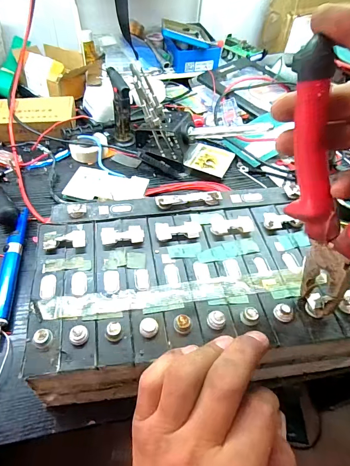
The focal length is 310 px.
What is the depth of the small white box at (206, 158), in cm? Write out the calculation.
Edge pixels: (186, 151), (229, 167)
Physical size ≈ 7.8 cm
Size in the image = √((229 - 186)² + (167 - 151)²) = 46 px
Depth = focal length × physical size / size in the image = 310 × 7.8 / 46 = 52.6 cm
